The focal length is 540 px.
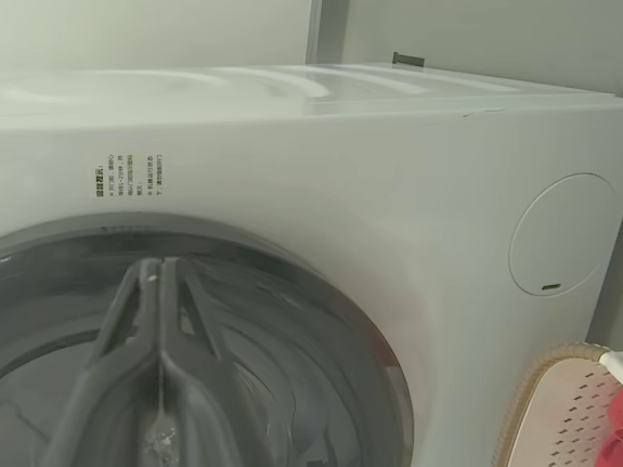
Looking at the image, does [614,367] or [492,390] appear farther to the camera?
[492,390]

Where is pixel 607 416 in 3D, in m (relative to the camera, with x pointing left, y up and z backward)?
(-0.231, -0.148, -0.480)

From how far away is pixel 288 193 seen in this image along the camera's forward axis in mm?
414

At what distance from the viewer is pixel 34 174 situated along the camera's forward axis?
339mm

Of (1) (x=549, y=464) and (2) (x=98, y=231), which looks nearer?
(2) (x=98, y=231)

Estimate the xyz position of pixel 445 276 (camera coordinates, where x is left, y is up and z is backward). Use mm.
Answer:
(-110, -38, -493)

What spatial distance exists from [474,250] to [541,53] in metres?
0.308

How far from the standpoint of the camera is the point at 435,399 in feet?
1.750

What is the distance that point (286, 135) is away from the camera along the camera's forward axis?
40.2 centimetres

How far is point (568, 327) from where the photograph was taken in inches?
22.07

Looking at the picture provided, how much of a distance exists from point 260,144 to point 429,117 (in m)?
0.134

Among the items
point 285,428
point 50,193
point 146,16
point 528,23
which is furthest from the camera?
point 146,16

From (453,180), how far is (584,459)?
259 mm

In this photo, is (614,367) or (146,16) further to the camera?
(146,16)

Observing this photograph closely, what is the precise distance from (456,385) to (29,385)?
388 millimetres

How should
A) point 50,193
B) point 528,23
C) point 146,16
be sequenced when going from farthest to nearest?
point 146,16 > point 528,23 > point 50,193

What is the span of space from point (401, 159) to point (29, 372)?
0.341m

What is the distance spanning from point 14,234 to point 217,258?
0.145 meters

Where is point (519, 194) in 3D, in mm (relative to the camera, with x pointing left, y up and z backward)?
(-166, 31, -494)

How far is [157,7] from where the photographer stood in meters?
0.907

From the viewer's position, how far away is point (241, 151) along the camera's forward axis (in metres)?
0.391

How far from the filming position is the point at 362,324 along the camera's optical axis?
0.446m

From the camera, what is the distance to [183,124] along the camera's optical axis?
36.8 cm
